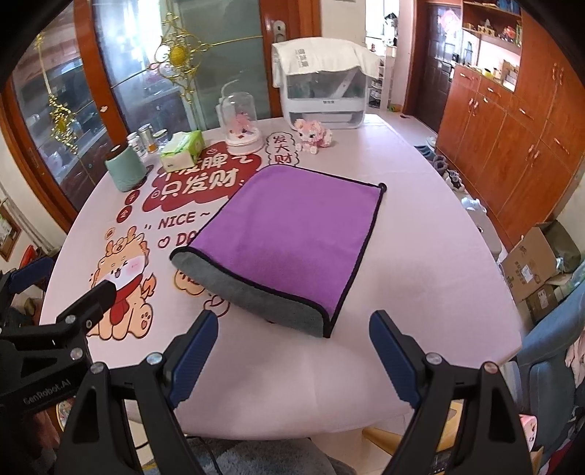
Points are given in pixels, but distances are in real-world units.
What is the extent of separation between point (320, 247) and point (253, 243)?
114 millimetres

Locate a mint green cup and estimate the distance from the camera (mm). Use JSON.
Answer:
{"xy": [124, 168], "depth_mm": 476}

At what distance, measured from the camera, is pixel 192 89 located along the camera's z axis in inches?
23.49

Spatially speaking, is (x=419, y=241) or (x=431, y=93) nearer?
(x=419, y=241)

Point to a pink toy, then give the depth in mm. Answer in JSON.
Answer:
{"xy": [314, 133], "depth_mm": 507}

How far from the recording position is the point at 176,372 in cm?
6.9

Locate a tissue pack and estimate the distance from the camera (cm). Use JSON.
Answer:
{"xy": [183, 150], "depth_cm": 50.7}

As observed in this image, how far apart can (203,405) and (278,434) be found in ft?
0.356

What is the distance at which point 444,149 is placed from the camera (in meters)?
1.673

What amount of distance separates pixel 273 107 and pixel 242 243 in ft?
2.031

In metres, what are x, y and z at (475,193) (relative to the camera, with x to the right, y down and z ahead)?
(1.594, -0.499, 1.419)

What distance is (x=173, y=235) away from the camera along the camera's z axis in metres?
0.411

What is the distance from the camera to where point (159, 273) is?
36.0 centimetres

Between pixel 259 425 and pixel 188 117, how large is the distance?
0.960 m

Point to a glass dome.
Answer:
(243,124)

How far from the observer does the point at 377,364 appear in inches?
10.16

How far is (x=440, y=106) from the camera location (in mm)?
1954

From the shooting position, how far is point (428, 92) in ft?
6.698

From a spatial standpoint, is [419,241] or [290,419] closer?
[290,419]

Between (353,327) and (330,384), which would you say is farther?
(353,327)

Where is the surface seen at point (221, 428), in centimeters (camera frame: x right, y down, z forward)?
(-9.6, 23.7, 21.6)

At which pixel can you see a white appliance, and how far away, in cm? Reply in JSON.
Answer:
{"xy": [322, 91], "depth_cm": 52.4}
